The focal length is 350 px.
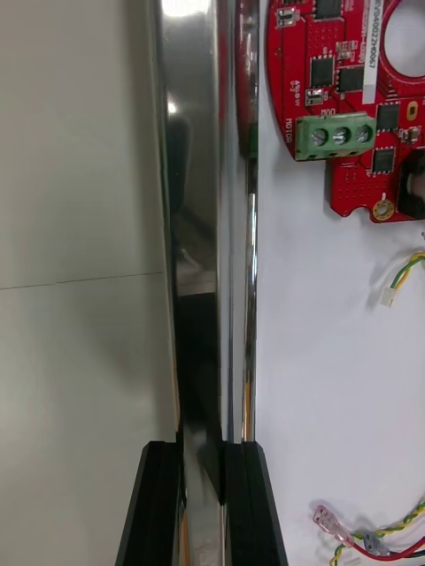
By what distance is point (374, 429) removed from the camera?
149mm

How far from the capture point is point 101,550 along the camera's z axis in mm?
142

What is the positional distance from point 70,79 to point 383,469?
7.53 inches

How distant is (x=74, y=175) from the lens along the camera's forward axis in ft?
0.29

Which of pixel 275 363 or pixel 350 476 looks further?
pixel 350 476

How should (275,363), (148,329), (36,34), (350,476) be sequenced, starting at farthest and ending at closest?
1. (350,476)
2. (275,363)
3. (148,329)
4. (36,34)

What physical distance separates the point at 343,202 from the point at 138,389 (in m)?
0.09

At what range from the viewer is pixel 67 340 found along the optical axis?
106mm

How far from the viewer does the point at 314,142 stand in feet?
0.32

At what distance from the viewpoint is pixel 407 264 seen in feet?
0.38

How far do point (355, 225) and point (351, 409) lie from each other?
79mm

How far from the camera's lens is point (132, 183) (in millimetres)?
92

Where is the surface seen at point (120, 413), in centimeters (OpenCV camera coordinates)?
(-2.9, 4.4, 11.8)

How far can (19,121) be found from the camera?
83 millimetres

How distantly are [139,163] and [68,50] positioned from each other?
2.9cm

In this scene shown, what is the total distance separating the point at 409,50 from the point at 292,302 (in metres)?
0.08

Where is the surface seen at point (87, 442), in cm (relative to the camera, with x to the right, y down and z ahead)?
(-4.1, 5.6, 12.1)

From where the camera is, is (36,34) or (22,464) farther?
(22,464)

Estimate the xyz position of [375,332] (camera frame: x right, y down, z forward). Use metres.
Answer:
(0.064, 0.018, 0.129)

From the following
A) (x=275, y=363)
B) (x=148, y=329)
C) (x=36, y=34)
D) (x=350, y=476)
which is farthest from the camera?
(x=350, y=476)

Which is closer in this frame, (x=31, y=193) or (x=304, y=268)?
(x=31, y=193)

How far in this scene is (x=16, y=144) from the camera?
0.279 feet

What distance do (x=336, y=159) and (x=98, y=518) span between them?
15.5 cm
